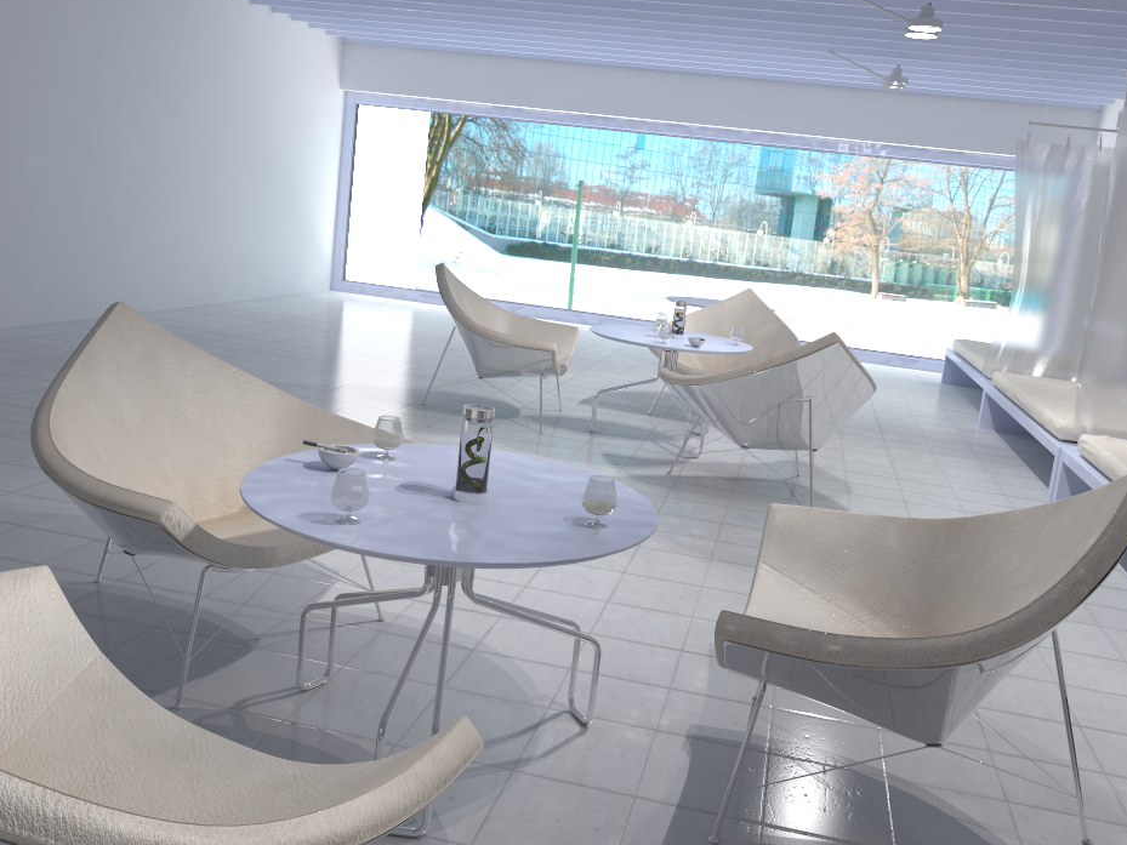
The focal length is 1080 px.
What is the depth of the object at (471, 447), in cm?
212.1
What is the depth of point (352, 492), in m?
1.86
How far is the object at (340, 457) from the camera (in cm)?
223.6
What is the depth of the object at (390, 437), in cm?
236.8
